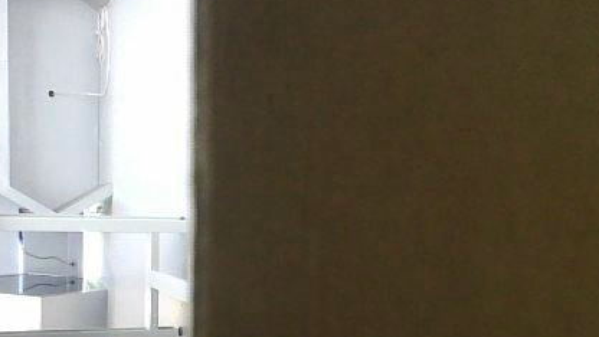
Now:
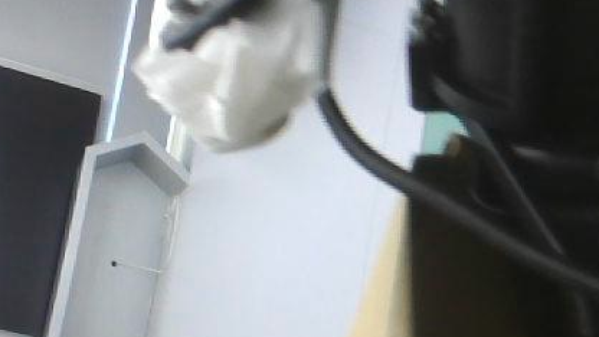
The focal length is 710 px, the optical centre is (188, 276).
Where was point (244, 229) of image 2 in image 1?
[177, 29]
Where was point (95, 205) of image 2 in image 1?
[18, 31]
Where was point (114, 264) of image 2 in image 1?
[51, 94]
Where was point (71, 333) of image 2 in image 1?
[20, 173]
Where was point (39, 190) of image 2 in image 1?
out of view
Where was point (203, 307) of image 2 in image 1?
[150, 122]
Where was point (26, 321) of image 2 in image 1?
out of view
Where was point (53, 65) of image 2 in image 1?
out of view
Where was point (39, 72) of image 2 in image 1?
out of view
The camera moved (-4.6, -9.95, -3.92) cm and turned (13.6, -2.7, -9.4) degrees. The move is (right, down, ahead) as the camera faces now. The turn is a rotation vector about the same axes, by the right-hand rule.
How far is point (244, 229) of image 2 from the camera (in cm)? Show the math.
Same point in image 1: (177, 29)
Lens distortion: small
Without the rotation = (177, 29) rotated by (-13.6, 2.7, 9.4) degrees = (235, 210)
Disparity in y = 210 - 229 = -19 px
Pixels from centre = 210 - 276 = -66 px
Depth = (focal length × move down - pixels from centre × move ahead) / disparity = (710 × (-9.95) - (-66) × (-3.92)) / (-19) = (-7064.5 - 258.72) / (-19) = -7323.22 / (-19) = 385.4 cm
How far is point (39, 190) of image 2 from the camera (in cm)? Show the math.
Same point in image 1: out of view, so can't triangulate
Depth by eye ≈ 521.3 cm
